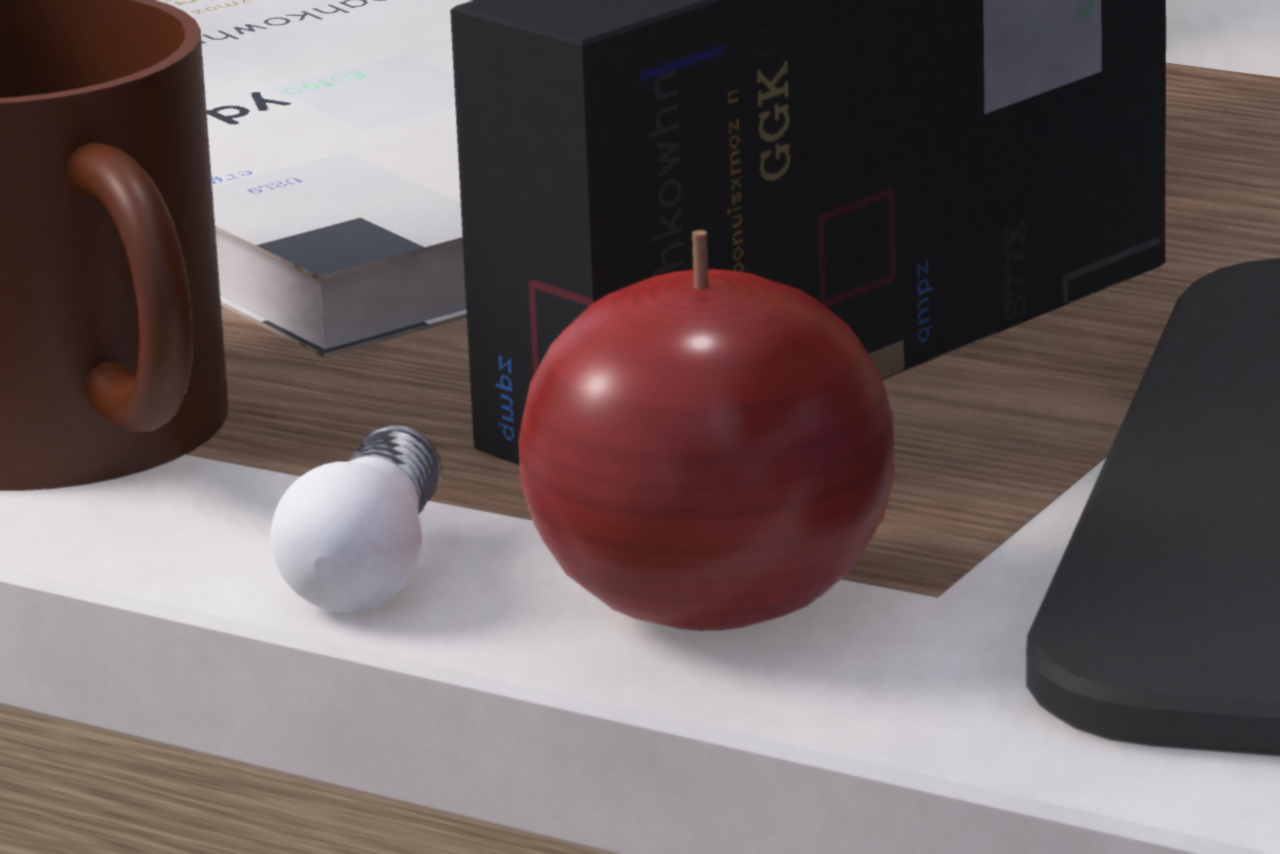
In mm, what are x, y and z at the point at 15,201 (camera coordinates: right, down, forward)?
(-119, -43, 923)

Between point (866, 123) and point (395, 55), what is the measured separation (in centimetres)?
20.7

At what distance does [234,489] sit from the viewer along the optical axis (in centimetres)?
94.2

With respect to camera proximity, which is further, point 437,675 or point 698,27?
point 698,27

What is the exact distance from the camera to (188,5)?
3.873ft

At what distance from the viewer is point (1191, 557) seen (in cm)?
86.9

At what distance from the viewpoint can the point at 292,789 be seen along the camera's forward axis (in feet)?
8.626

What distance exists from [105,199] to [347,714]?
0.110 meters

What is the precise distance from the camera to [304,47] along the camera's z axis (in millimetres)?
1145

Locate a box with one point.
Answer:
[802,163]

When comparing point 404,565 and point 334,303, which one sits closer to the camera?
point 404,565

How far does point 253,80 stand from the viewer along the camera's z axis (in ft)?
3.684

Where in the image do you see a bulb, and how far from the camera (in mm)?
(357, 522), 870 mm

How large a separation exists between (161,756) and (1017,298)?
171.6cm

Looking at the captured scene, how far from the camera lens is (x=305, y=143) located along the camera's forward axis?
1.079 metres

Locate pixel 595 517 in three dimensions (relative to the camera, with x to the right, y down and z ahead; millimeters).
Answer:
(-8, 16, 845)

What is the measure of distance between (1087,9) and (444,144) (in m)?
0.157

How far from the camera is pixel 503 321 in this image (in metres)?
0.937

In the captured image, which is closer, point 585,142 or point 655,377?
point 655,377
